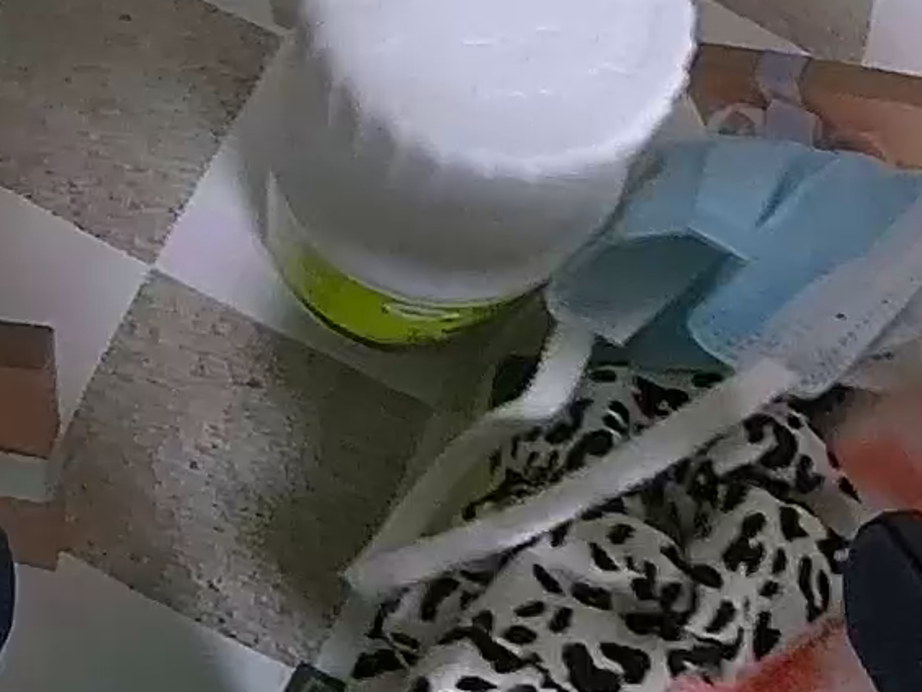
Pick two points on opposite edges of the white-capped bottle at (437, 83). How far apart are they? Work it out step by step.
Real size ≈ 4.5 cm
Endpoints: (295, 30), (646, 162)
Size in pixels = √((646 − 295)² + (162 − 30)²) = 375 px
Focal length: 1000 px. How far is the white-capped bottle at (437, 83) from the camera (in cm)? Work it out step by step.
Depth = focal length × real size / size in pixels = 1000 × 4.5 / 375 = 12.0 cm
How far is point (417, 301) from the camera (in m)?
0.157
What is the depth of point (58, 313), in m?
0.202
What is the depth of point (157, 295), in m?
0.206
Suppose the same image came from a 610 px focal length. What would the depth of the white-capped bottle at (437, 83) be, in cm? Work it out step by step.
Depth = focal length × real size / size in pixels = 610 × 4.5 / 375 = 7.3 cm
